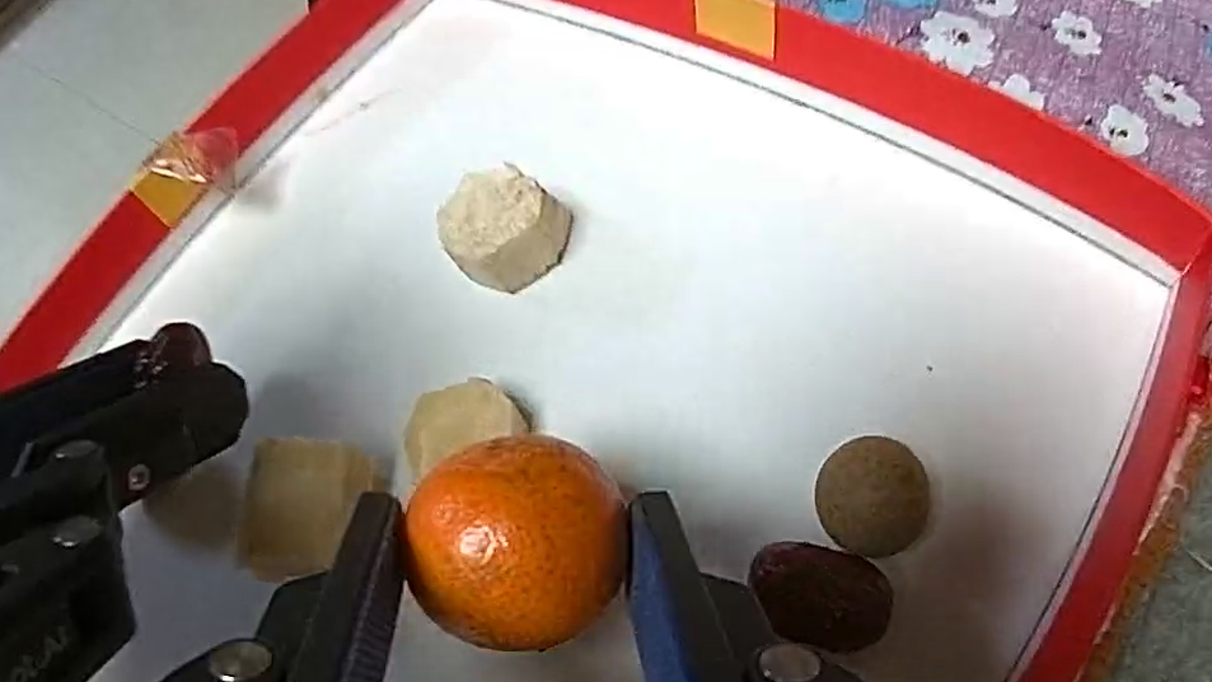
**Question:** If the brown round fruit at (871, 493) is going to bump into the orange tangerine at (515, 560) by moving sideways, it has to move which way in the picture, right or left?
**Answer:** left

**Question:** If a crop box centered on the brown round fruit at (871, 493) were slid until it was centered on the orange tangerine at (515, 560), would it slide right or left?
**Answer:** left

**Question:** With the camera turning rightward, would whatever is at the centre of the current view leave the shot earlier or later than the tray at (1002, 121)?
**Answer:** earlier

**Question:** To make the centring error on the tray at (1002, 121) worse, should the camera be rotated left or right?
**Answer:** left

